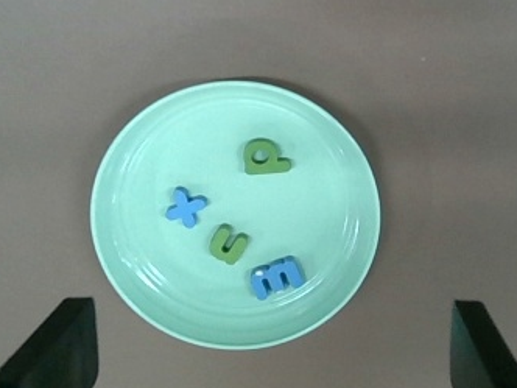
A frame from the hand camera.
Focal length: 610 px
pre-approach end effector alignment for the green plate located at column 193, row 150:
7.4 centimeters left, 0.8 centimeters up
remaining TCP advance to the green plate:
26.6 centimeters
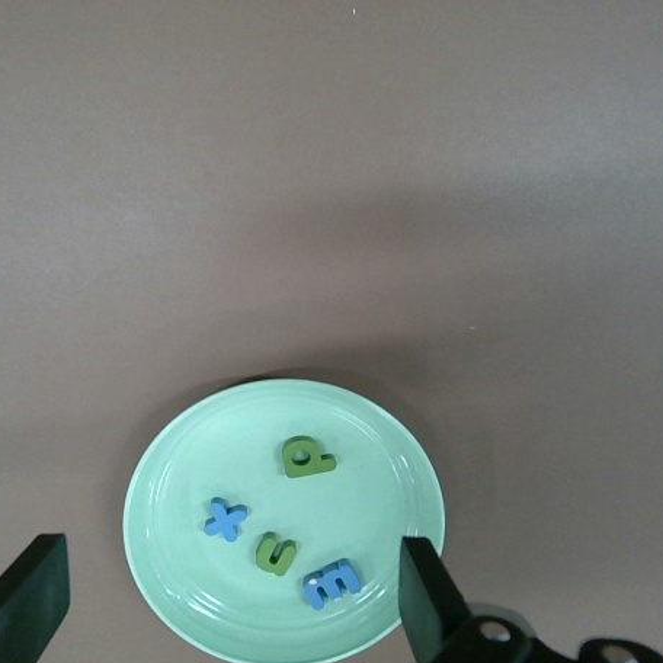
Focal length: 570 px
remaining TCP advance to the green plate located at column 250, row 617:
21.0 centimeters
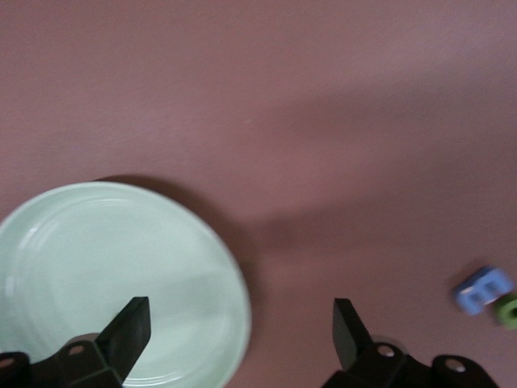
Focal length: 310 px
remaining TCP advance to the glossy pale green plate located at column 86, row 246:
7.8 centimeters
